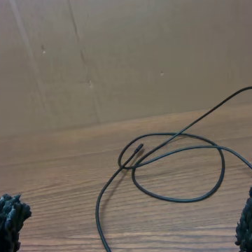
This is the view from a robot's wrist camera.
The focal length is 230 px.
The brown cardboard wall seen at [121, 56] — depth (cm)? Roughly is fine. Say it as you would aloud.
Fifty-eight centimetres

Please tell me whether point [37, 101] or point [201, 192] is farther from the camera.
Point [37, 101]

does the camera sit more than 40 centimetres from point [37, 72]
Yep

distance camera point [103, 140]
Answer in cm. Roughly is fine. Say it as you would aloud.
Fifty-six centimetres

